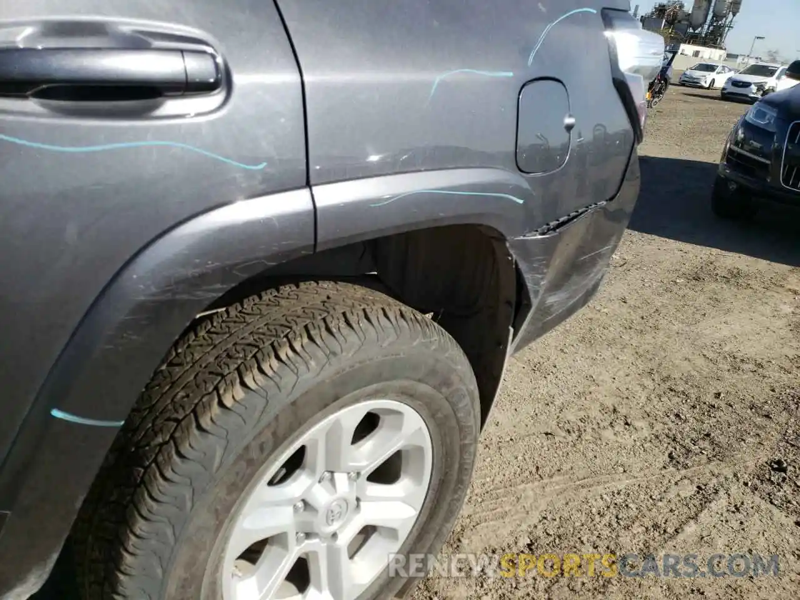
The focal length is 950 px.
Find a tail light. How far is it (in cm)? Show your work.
Location: (633, 62)
Edges: (623, 10), (640, 140)
Span in pixels = sqrt((640 - 623)**2 + (140 - 10)**2) = 131 px
Actual span ~ 30.8 cm
Depth = focal length * actual span / span in pixels = 950 * 30.8 / 131 = 223.4 cm
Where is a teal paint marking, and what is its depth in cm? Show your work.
Location: (448, 193)
Edges: (371, 204), (523, 200)
Span in pixels = sqrt((523 - 371)**2 + (204 - 200)**2) = 152 px
Actual span ~ 30.7 cm
Depth = focal length * actual span / span in pixels = 950 * 30.7 / 152 = 191.9 cm
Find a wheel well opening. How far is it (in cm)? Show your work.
Location: (424, 285)
Edges: (242, 282), (517, 306)
Span in pixels = sqrt((517 - 242)**2 + (306 - 282)**2) = 276 px
Actual span ~ 63.2 cm
Depth = focal length * actual span / span in pixels = 950 * 63.2 / 276 = 217.5 cm
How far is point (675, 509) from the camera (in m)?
2.452
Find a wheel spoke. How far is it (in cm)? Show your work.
Location: (260, 528)
Edges: (228, 543), (294, 513)
Span in pixels = sqrt((294 - 228)**2 + (543 - 513)**2) = 72 px
Actual span ~ 13.5 cm
Depth = focal length * actual span / span in pixels = 950 * 13.5 / 72 = 178.1 cm
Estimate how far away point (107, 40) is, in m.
1.463
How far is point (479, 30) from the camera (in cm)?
185.6
